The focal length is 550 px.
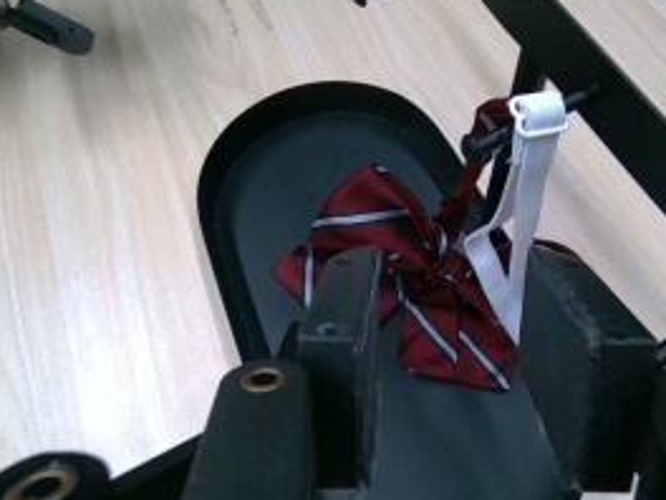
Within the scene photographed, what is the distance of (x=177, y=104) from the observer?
1.327 feet

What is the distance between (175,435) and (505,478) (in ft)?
0.560

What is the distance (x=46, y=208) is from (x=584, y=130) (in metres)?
0.360

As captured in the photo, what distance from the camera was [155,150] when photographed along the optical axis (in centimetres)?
38.6

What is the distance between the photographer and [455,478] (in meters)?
0.268

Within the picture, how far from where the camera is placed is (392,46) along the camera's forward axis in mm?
413

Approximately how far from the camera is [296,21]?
43.6 cm

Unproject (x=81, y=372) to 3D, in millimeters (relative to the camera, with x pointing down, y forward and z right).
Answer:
(67, 317, -136)

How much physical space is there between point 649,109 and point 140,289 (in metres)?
0.289

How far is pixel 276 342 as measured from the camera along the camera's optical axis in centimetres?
31.1

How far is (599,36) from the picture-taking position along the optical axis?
0.405 m

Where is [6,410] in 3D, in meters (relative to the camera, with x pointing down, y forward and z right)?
(0.085, 0.311, -0.172)

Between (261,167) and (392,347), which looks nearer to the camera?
(392,347)

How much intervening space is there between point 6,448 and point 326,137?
0.252 meters

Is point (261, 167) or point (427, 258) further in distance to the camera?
point (261, 167)

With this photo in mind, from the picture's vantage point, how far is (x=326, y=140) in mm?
373
